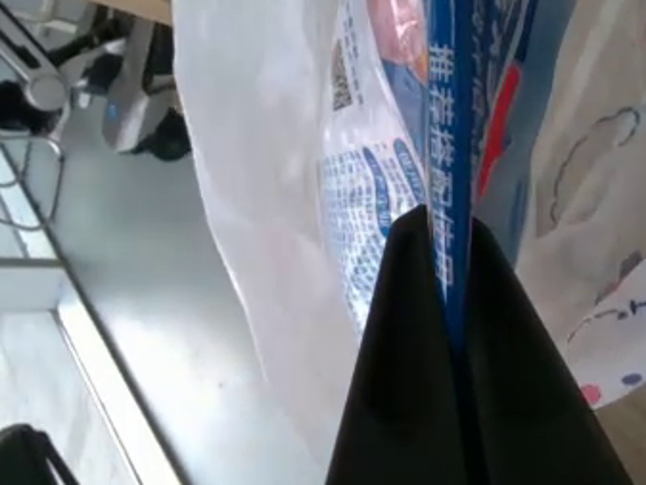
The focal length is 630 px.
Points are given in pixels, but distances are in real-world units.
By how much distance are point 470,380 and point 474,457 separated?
0.011 meters

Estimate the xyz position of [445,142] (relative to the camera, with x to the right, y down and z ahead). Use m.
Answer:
(0.017, -0.014, 0.087)

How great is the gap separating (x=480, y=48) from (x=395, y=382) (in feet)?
0.154

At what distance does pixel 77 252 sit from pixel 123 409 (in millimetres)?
848

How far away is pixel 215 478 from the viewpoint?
1.875 metres

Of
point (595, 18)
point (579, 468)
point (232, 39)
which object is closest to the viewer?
point (579, 468)

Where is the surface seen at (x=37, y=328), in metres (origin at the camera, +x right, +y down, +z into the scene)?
(-1.197, 0.368, 2.754)

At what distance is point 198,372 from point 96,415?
22.38 inches

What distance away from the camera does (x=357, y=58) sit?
121 millimetres

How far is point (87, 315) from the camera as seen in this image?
8.547ft

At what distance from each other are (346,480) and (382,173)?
0.066m

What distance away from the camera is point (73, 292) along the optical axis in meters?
2.718

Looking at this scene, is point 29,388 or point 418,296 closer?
point 418,296

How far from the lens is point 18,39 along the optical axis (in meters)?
1.638

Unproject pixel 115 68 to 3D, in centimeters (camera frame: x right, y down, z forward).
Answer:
(-57.9, -49.4, 185.3)

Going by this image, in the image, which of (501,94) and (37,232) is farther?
(37,232)

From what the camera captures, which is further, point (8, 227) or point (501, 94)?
point (8, 227)

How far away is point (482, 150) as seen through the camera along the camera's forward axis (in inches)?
3.66

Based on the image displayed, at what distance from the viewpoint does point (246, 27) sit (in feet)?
0.663

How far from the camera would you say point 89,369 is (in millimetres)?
2512

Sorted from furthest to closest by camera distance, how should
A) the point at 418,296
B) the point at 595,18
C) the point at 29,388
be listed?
the point at 29,388
the point at 595,18
the point at 418,296

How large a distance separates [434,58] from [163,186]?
7.448 ft

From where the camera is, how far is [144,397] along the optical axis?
2239 millimetres
